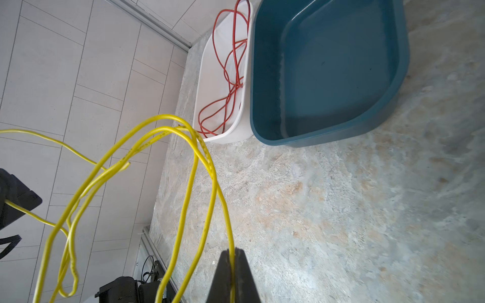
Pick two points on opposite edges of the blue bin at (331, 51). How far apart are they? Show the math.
Real span ≈ 17.8 cm
Opposite edges: (252, 73), (406, 73)
Span in the image = 406 − 252 = 154 px
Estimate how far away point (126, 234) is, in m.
0.685
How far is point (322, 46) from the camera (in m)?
0.249
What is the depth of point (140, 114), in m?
0.656
